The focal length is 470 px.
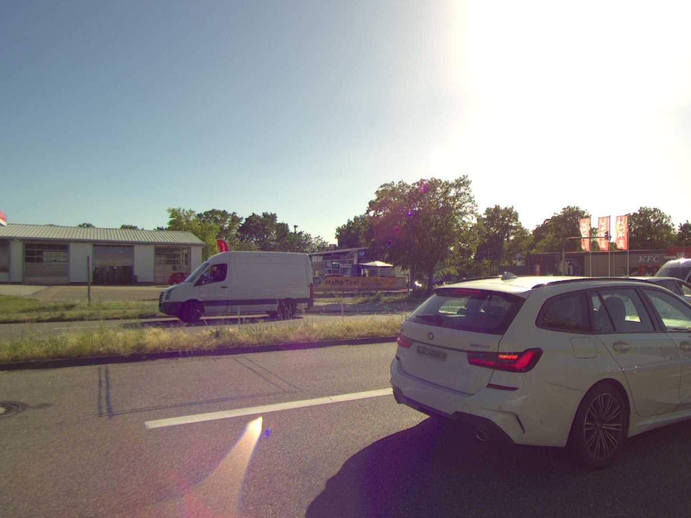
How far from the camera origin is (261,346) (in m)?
8.79

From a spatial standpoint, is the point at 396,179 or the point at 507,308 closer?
the point at 507,308

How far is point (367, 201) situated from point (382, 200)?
1.10 meters

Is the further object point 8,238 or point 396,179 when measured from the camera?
point 8,238

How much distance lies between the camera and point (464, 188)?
1228 inches

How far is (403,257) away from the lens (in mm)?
30959

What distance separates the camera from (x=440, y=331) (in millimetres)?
3656

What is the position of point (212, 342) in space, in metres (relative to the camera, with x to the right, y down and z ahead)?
(-2.41, 1.47, 8.55)

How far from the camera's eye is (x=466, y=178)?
108ft

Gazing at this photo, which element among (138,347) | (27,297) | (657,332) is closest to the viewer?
(657,332)

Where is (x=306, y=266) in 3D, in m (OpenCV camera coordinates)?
(-1.58, 0.29, 19.37)

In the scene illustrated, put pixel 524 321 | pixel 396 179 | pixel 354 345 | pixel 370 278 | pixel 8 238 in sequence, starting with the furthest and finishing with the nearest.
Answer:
pixel 8 238, pixel 370 278, pixel 396 179, pixel 354 345, pixel 524 321

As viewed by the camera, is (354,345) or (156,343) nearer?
(156,343)

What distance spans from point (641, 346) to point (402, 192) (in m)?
29.1

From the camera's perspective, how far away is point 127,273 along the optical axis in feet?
186

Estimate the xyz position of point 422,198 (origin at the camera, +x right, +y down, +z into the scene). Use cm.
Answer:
(539, -403, 3219)

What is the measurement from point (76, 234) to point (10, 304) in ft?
105

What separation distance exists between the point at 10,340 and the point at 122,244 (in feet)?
160

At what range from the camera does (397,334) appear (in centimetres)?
416

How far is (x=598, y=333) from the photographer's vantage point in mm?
3659

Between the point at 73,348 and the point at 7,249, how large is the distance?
49.3 m

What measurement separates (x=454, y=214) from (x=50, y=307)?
976 inches

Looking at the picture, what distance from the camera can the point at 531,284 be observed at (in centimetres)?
365
